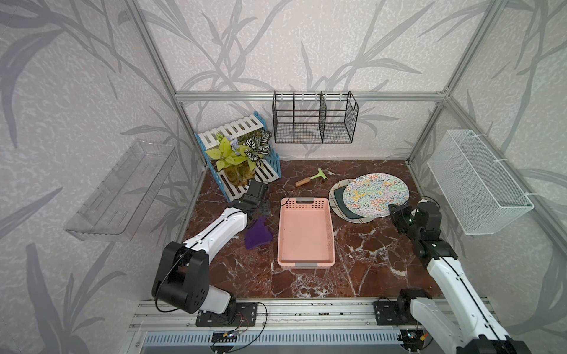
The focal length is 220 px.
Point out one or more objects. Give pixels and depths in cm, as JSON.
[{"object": "blue white slatted crate", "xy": [205, 139], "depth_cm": 92.7}, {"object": "potted plant glass vase", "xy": [238, 157], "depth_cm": 93.2}, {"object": "black wire basket", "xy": [297, 117], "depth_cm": 107.0}]
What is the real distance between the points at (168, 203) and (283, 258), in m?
0.554
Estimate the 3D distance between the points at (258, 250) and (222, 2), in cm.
90.6
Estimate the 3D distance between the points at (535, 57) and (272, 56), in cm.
83.2
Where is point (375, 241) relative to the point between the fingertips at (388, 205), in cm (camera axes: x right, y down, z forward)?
-1.1, 16.4, 10.4
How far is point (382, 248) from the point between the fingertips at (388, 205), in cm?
21.0
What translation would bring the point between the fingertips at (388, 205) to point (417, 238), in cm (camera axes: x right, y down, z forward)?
-0.5, 6.5, -20.9
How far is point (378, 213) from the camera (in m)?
0.807
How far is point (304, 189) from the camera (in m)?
1.094
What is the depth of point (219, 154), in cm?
89.2
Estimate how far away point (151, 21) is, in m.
0.757
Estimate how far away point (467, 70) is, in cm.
86.0
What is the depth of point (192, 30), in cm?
78.6
